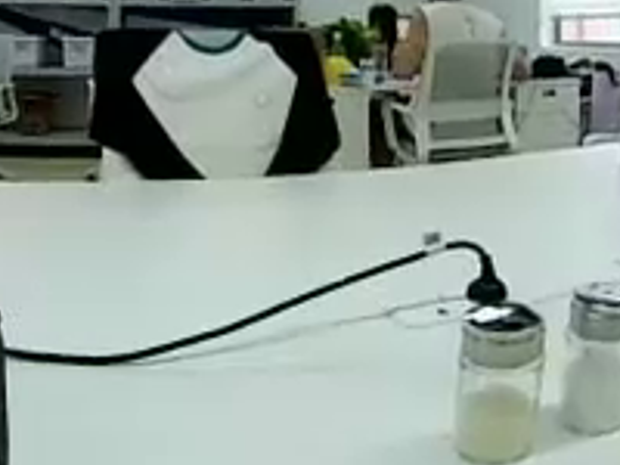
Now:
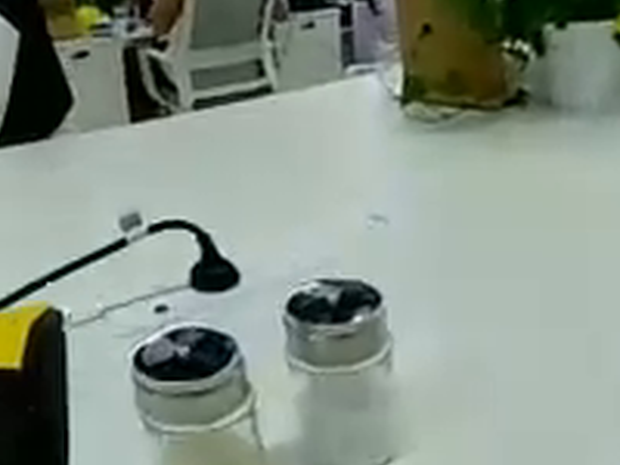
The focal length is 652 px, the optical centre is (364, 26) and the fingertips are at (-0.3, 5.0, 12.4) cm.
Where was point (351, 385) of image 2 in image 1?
[610, 360]
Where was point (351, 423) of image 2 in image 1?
[602, 391]
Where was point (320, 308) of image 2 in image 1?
[599, 298]
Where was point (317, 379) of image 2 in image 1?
[587, 351]
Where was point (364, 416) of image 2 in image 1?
[612, 387]
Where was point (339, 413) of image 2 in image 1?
[595, 381]
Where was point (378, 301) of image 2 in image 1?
out of view
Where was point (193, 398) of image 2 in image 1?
[505, 346]
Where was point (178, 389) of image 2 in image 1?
[497, 338]
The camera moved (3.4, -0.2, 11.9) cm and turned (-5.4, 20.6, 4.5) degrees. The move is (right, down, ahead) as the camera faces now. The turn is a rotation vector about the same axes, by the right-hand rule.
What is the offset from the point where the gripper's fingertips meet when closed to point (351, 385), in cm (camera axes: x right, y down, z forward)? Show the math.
Same point in image 1: (610, 360)
Lens distortion: too large to triangulate
Depth by eye ~ 24.2 cm
Right of the camera ~ -0.5 cm
Down from the camera ~ 15.0 cm
From the fingertips = (right, down, depth) - fingertips = (-0.5, 15.0, 24.2) - (-0.3, 5.0, 12.4) = (-0.2, 10.0, 11.8) cm
Between the fingers? no
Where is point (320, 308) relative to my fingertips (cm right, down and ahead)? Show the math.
Same point in image 1: (599, 298)
Lens distortion: too large to triangulate
Depth by eye ~ 25.4 cm
Right of the camera ~ -1.8 cm
Down from the camera ~ 11.8 cm
From the fingertips = (right, down, depth) - fingertips = (-1.8, 11.8, 25.4) - (-0.3, 5.0, 12.4) = (-1.5, 6.8, 13.0) cm
Between the fingers? no
